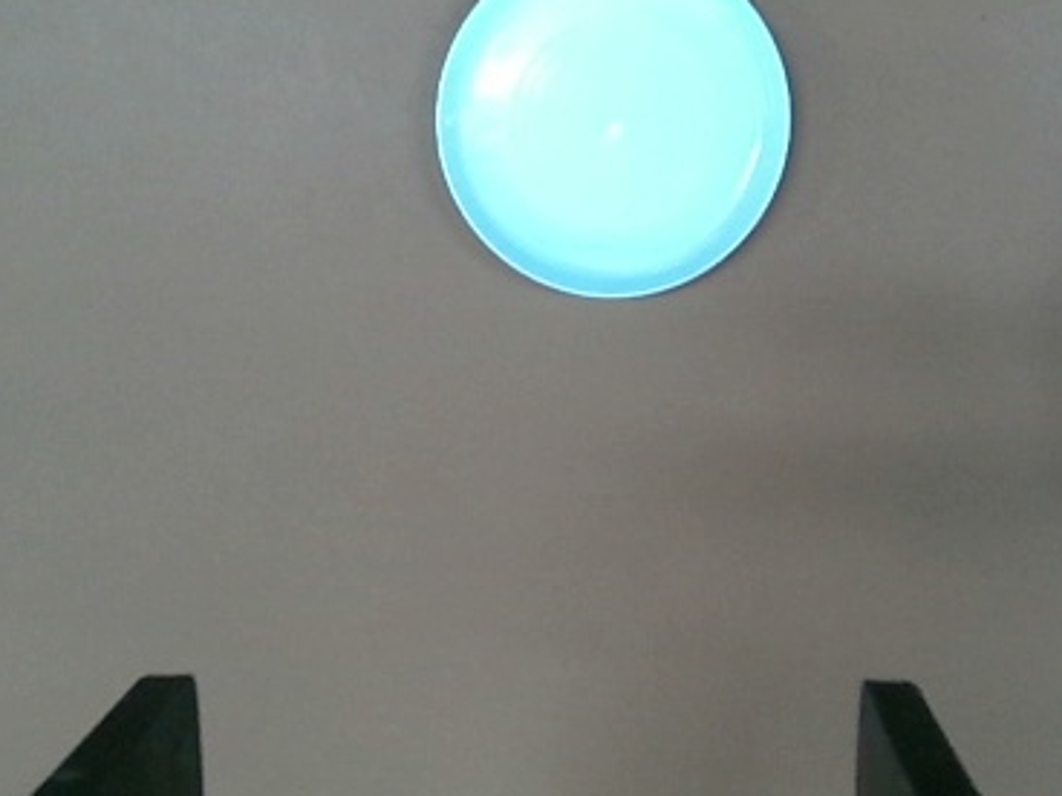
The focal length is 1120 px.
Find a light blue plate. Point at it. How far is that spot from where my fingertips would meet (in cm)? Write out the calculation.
Where the fingertips would meet: pixel (527, 743), depth ≈ 16.4 cm
Light blue plate: pixel (610, 108), depth ≈ 60.2 cm
Ahead = object depth − fingertip depth = 60.2 − 16.4 = 43.8 cm
Right of the fingertips ≈ 1.7 cm
Down from the fingertips ≈ -17.7 cm
Total distance = √(ahead² + right² + down²) = √(43.8² + 1.7² + (-17.7)²) = 47.3 cm
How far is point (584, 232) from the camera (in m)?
0.613
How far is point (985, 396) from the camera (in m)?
0.625
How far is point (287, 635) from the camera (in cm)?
65.8
